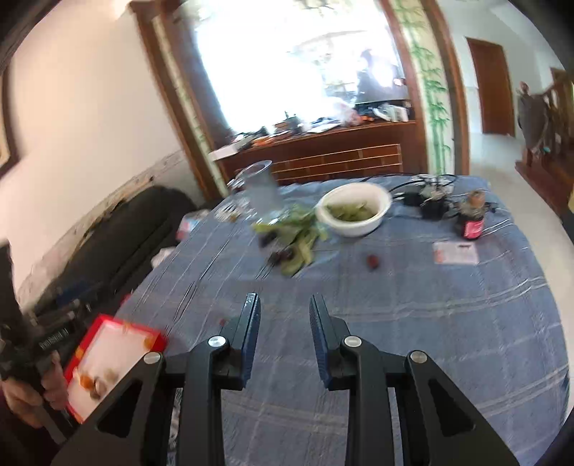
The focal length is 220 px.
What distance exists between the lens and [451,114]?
0.750 meters

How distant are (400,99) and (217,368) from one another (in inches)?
50.30

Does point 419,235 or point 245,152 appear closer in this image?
point 419,235

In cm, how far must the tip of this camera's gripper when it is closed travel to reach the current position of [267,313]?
22.1

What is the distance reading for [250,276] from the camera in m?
0.421

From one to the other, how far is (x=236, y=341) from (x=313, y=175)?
1.117 metres

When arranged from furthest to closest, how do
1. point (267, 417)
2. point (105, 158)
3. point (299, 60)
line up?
point (105, 158) > point (299, 60) > point (267, 417)

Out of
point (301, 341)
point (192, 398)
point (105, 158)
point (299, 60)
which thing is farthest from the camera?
point (105, 158)

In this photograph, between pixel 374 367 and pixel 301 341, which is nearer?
pixel 374 367

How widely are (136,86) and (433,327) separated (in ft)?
6.403

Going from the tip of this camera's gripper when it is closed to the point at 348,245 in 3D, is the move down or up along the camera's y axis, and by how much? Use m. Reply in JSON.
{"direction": "up", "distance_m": 0.030}

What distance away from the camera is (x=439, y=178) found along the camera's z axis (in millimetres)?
465

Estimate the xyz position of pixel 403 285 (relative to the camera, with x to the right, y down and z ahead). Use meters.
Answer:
(0.179, 0.065, 0.295)

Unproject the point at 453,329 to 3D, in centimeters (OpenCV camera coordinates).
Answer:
(21.8, 11.2, 20.7)

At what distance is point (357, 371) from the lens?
61 millimetres

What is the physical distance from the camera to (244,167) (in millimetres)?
1259

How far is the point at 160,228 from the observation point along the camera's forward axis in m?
1.179

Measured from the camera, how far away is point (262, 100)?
115.5 centimetres

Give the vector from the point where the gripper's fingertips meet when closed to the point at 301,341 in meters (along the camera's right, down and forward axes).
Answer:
(0.023, 0.098, 0.151)

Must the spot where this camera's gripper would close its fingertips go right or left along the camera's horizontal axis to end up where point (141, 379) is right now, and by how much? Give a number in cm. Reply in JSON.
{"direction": "left", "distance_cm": 4.7}

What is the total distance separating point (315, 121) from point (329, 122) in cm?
10.8

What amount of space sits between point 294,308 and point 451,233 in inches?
12.73

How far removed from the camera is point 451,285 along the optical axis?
256mm

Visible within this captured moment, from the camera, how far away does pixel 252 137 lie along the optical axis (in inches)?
48.93

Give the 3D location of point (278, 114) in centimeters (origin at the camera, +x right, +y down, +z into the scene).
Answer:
(-3.3, -77.5, 118.6)

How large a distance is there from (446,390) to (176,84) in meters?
1.820

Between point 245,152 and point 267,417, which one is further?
point 245,152
